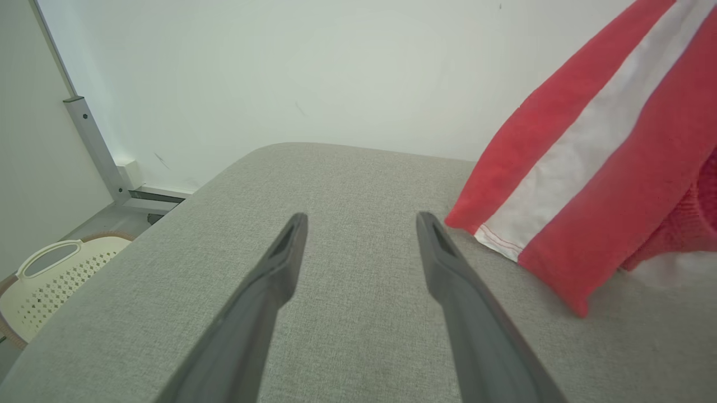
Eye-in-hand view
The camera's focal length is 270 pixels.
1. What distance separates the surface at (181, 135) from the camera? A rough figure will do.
77 centimeters
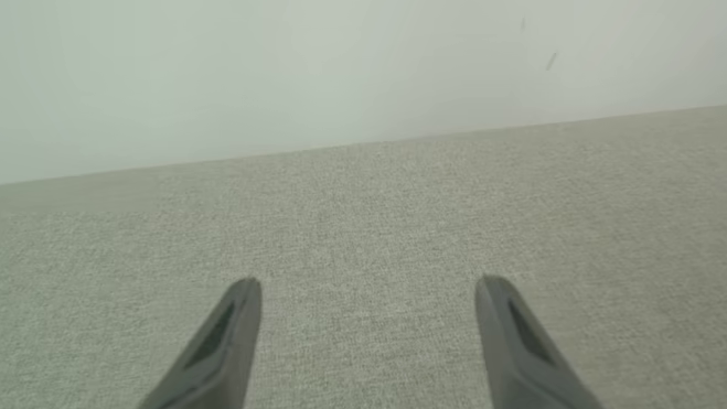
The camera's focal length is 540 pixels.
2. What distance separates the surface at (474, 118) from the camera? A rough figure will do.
56 centimeters
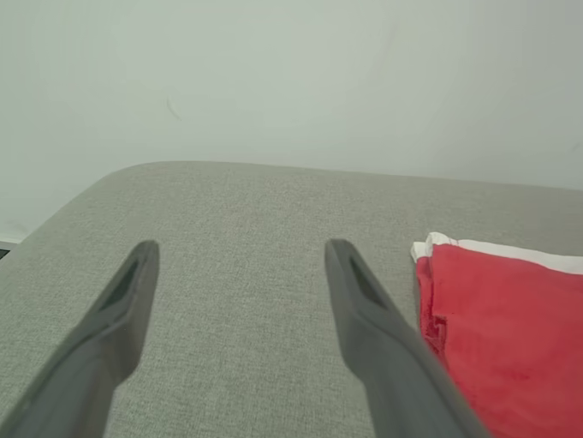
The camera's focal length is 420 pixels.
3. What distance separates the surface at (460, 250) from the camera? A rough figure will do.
31 centimeters
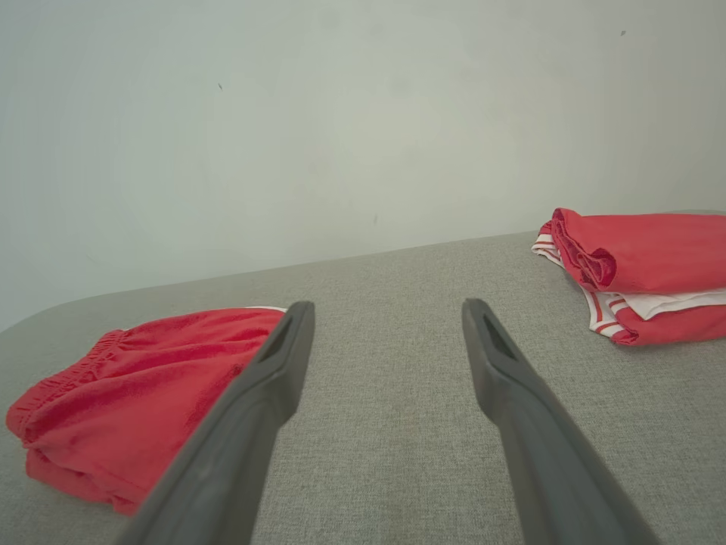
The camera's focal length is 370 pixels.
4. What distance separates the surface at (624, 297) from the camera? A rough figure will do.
24 centimeters
